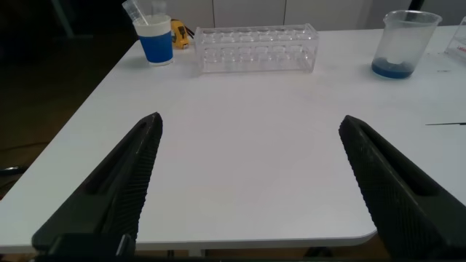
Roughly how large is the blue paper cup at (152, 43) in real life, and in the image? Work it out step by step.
Actual size ≈ 9.8 cm
Edge pixels: (151, 16), (154, 65)
Size in pixels = √((154 − 151)² + (65 − 16)²) = 49 px
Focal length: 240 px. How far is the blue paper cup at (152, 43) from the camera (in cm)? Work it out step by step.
Distance from the camera = focal length × actual size / size in pixels = 240 × 9.8 / 49 = 48.0 cm
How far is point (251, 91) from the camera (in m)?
0.430
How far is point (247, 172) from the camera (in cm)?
28.6
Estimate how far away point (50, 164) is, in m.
0.310
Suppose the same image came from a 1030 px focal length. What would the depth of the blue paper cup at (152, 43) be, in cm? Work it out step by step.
Distance from the camera = focal length × actual size / size in pixels = 1030 × 9.8 / 49 = 206.0 cm
